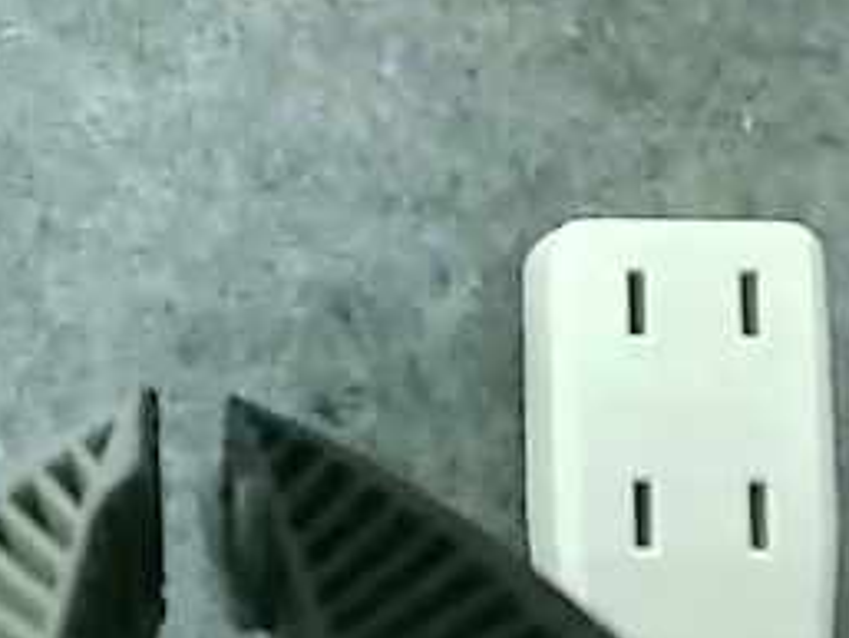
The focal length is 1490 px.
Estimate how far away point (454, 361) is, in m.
0.18
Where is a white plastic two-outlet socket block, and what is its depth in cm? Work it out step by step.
Position in the image: (672, 332)
Edge pixels: (526, 476), (834, 476)
Apparent size = 834 - 526 = 308 px
True size ≈ 3.2 cm
Depth = focal length · true size / apparent size = 1490 · 3.2 / 308 = 15.5 cm
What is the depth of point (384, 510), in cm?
11.2
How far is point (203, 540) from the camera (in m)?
0.17
